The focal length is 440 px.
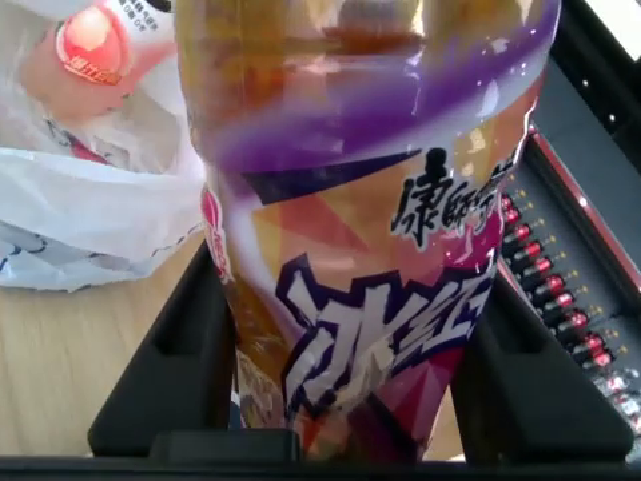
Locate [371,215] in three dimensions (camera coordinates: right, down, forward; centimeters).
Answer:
(0.8, -0.4, 6.5)

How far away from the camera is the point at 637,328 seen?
66.66 inches

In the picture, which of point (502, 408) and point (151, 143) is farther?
point (151, 143)

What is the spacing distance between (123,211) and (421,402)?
195 millimetres

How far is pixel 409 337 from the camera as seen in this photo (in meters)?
0.078

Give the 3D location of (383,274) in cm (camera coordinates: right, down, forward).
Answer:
(1.0, 0.5, 7.0)

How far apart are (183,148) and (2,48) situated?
14.7cm

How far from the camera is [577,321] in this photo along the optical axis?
169.7 cm

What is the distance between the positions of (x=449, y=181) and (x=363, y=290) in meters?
0.022

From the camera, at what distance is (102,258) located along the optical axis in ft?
0.792

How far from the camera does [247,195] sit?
6.7cm

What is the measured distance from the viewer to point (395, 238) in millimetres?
67

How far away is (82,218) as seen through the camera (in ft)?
0.703

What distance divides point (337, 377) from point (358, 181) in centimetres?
3.9

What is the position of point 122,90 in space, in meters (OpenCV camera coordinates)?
(-0.141, -0.107, 0.304)

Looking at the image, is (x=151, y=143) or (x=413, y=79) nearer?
(x=413, y=79)

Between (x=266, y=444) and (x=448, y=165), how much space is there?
4.7 cm

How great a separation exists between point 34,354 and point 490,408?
20.9cm

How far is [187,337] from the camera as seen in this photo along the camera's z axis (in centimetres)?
8.2

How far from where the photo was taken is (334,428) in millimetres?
88

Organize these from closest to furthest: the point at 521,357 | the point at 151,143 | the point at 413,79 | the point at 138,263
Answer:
the point at 413,79
the point at 521,357
the point at 138,263
the point at 151,143

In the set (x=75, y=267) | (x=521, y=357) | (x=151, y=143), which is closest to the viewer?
(x=521, y=357)

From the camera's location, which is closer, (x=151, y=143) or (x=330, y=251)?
(x=330, y=251)
